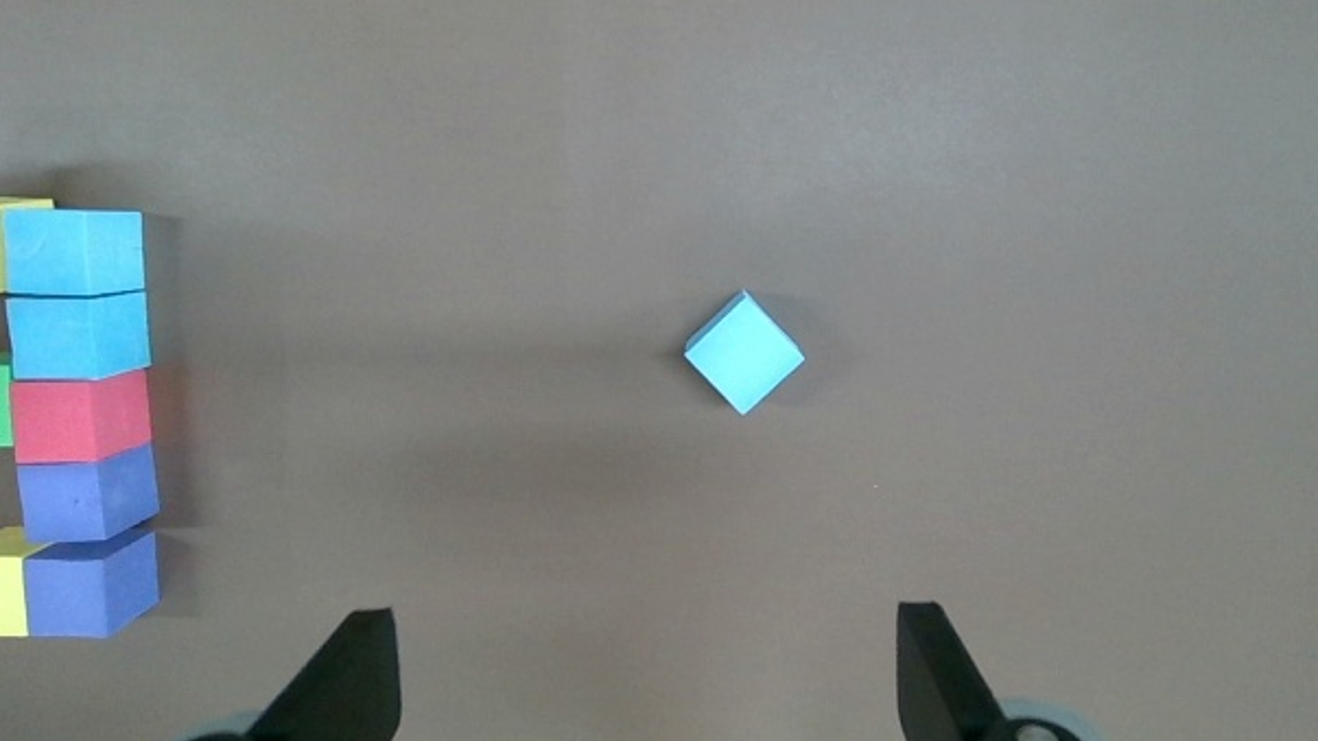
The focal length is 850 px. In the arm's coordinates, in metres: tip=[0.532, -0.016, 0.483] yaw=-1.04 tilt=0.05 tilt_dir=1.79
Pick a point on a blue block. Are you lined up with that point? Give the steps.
Blue block: at (739, 350)
Going straight down, the gripper lands at: (712, 334)
Offset right in the picture ~ 0.019 m
Offset up in the picture ~ -0.011 m
Picture right, in the arm's axes = (cos(yaw), sin(yaw)) = (cos(-1.04), sin(-1.04)) = (0.506, -0.862)
Picture up, in the arm's axes = (-sin(yaw), cos(yaw)) = (0.862, 0.506)
Move = offset right * picture right + offset up * picture up = 0.019 * (0.506, -0.862) + (-0.011) * (0.862, 0.506) = (0.000, -0.022) m
Target = tip + move = (0.532, -0.016) + (0.000, -0.022) = (0.532, -0.038) m
Length of the move = sqrt(0.000**2 + (-0.022)**2) = 0.022 m
Lined up (within 0.02 m)? 0.022 >= 0.02, so no
